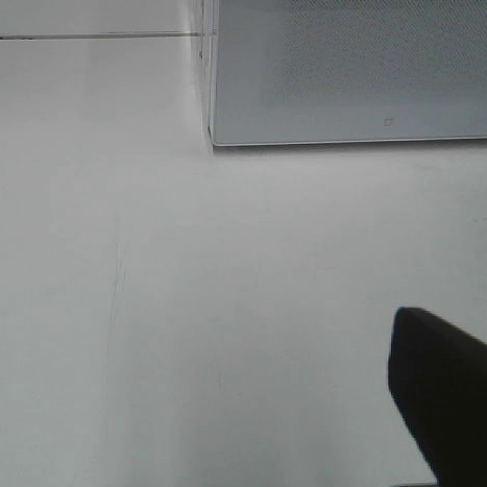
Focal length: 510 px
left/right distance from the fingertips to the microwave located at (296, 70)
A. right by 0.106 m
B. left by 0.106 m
A

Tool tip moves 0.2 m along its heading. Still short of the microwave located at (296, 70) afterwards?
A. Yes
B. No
A

